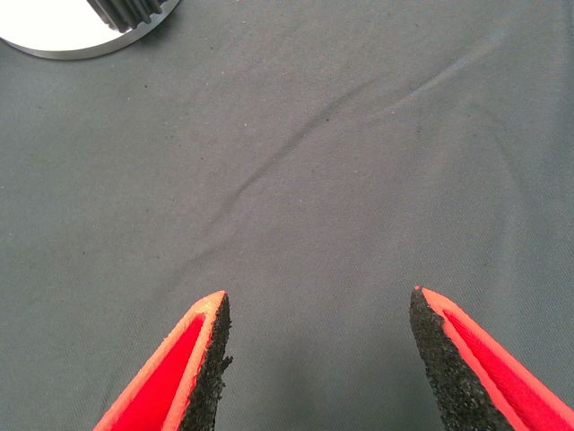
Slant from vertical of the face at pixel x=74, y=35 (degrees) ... 86
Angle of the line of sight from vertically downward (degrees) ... 10
